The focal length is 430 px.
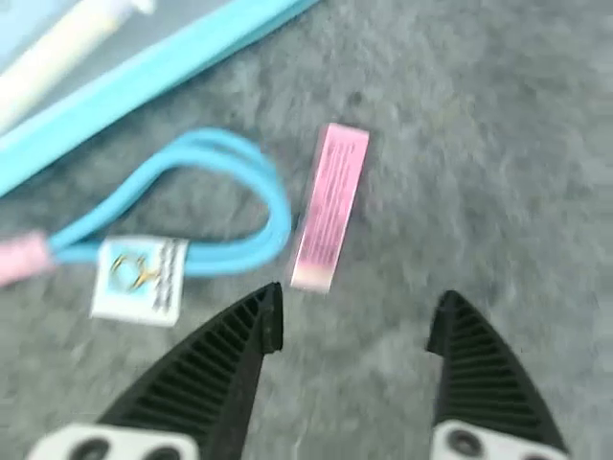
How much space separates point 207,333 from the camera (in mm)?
103

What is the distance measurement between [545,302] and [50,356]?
0.211 metres

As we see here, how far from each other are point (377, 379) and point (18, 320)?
147mm

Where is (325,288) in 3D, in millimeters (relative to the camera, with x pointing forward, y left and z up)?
(182, -4, -24)

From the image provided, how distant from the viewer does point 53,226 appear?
162mm

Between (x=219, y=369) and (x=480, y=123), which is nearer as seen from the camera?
(x=219, y=369)

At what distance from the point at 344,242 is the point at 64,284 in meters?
0.110

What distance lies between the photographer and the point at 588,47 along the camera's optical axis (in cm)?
18.3

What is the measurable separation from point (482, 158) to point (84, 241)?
0.161 metres

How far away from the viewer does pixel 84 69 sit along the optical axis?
6.10 inches

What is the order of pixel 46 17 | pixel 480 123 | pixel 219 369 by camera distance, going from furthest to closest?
pixel 480 123
pixel 46 17
pixel 219 369

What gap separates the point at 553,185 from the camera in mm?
189

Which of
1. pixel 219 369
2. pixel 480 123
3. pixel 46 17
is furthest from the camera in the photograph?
pixel 480 123

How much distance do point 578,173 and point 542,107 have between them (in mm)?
34

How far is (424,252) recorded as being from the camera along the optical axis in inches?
7.30

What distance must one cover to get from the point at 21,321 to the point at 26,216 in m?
0.041

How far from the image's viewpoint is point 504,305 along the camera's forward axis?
0.195m

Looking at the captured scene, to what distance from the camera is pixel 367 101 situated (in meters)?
0.172

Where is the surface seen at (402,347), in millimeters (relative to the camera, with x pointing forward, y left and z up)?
(191, -38, -51)

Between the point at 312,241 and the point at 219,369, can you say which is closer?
the point at 219,369

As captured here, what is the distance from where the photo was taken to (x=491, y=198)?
0.186 meters

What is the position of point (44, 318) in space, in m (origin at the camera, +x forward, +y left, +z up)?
(0.167, 0.104, -0.034)
